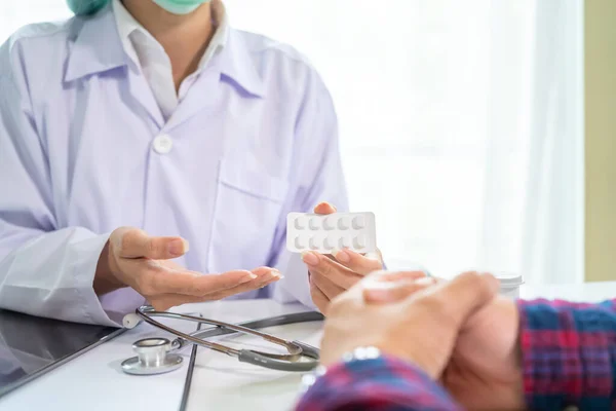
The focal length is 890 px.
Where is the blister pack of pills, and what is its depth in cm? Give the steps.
Pixel: (331, 232)
Endpoints: (286, 232), (376, 232)
Size in the image = 376 − 286 = 90 px
Real size ≈ 8.7 cm
Distance = focal length × real size ÷ size in the image = 890 × 8.7 ÷ 90 = 86.0 cm
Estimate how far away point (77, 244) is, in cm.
97.4
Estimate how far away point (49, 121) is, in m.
1.10
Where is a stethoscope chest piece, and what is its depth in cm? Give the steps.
Pixel: (152, 358)
Endpoints: (122, 363), (180, 356)
Size in the image = √((180 − 122)² + (363 − 356)²) = 58 px
Real size ≈ 4.9 cm
Distance = focal length × real size ÷ size in the image = 890 × 4.9 ÷ 58 = 75.2 cm
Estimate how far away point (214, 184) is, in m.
1.13
